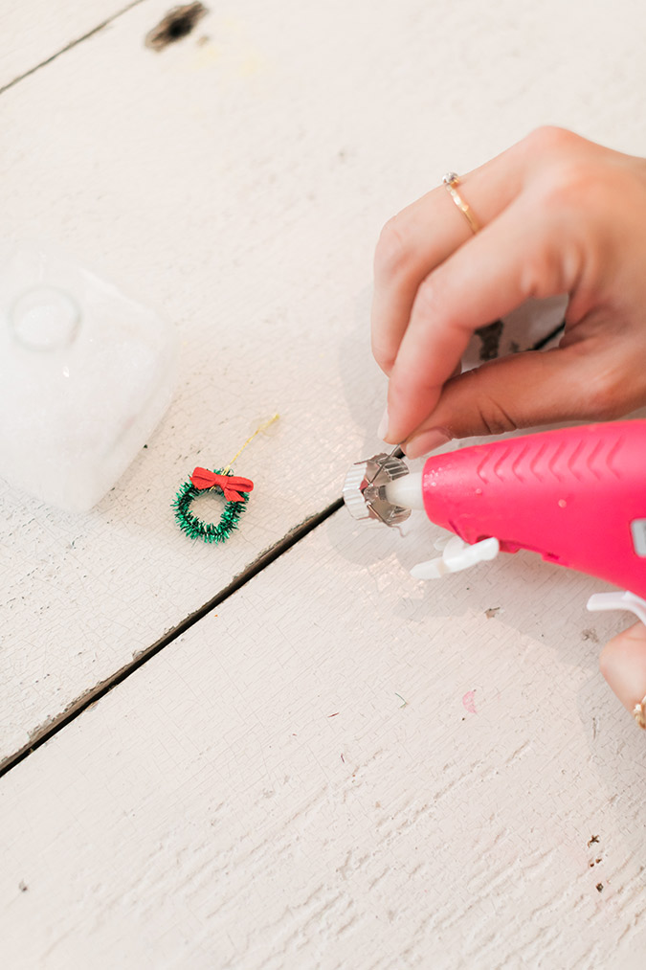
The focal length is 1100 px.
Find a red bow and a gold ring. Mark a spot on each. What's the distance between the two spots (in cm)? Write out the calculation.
Red bow: pixel (223, 483), depth ≈ 36.1 cm
Gold ring: pixel (459, 201), depth ≈ 32.3 cm
Gap across the image ≈ 11.0 cm
Depth gap = 36.1 - 32.3 = 3.8 cm
Straight-line distance = √(gap across the image² + depth gap²) = √(11.0² + 3.8²) = 11.6 cm
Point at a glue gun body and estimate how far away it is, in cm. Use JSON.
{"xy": [550, 497], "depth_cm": 31.6}
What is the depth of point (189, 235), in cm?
40.2
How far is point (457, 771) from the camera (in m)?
0.344
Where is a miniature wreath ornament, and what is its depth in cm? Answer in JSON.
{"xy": [229, 510], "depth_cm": 36.2}
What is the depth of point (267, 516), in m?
0.369
